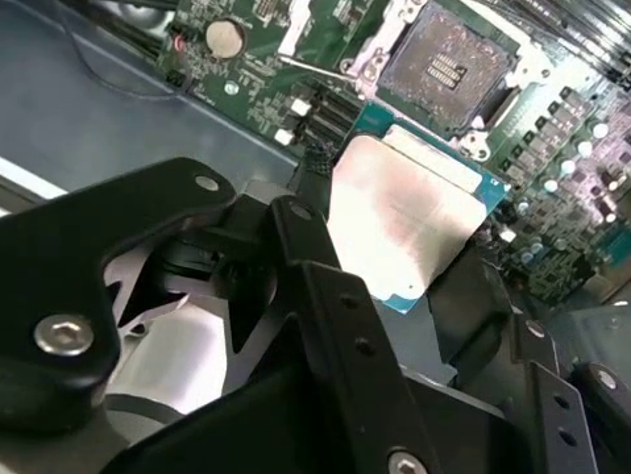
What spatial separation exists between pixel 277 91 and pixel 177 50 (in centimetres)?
6.0

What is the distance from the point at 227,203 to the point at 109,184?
21mm

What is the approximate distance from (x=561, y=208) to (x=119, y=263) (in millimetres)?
300

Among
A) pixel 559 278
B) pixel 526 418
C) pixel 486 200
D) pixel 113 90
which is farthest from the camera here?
pixel 559 278

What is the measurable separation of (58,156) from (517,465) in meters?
0.197

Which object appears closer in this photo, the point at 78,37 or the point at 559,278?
the point at 78,37

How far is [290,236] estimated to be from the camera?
100 mm

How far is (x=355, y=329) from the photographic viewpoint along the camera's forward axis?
8.0 cm

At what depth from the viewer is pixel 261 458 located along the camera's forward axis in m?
0.064

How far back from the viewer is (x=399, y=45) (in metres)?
0.284

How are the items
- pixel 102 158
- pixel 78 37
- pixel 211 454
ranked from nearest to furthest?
pixel 211 454 → pixel 102 158 → pixel 78 37

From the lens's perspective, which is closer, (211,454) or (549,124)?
(211,454)

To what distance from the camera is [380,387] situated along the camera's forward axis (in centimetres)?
7.1

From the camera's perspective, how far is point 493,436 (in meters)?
0.081

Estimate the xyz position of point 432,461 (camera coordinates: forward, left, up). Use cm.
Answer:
(6.3, -1.5, -2.8)

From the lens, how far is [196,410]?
6.8 cm

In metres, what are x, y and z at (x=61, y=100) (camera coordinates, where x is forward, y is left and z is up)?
(0.245, 0.115, 0.062)

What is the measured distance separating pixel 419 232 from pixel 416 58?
0.571 ft

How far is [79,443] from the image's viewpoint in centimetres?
6.3

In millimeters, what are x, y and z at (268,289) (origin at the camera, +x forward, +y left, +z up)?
(102, 9, -10)

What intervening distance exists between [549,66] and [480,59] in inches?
1.52

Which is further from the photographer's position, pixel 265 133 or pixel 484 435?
pixel 265 133

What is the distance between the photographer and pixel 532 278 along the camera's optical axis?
13.63 inches
